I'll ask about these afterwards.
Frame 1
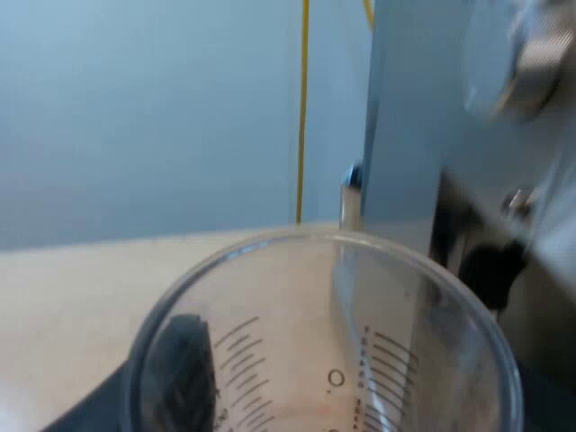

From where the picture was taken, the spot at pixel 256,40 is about 37 inches away.
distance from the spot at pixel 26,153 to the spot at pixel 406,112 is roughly 34 inches
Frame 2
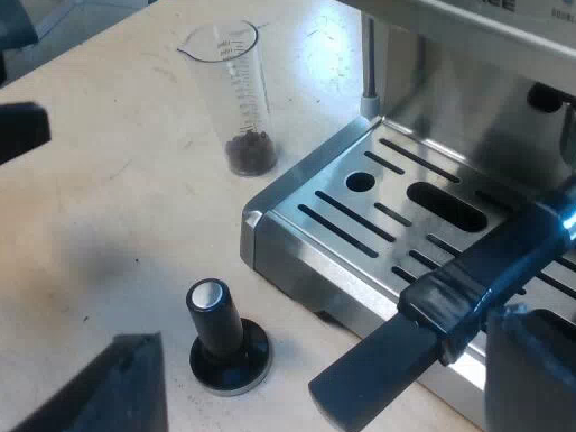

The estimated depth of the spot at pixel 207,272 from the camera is 19 inches.
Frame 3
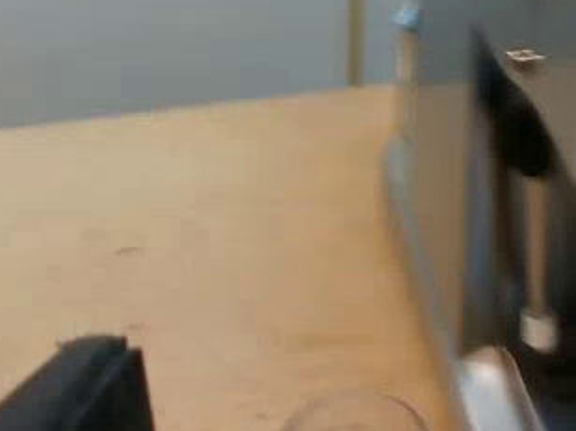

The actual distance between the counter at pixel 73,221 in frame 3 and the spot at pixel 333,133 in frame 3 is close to 7 inches.
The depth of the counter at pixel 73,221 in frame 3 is 27 inches.
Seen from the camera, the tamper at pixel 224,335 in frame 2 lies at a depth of 16 inches.
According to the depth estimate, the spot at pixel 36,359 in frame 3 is 23 inches from the camera.
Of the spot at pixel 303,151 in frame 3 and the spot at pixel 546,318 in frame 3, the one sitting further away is the spot at pixel 303,151 in frame 3.
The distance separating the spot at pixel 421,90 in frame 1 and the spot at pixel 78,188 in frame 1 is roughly 34 inches.
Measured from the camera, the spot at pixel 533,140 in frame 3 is 16 inches away.
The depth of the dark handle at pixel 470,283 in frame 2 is 10 inches.
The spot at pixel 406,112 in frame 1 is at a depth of 11 inches.
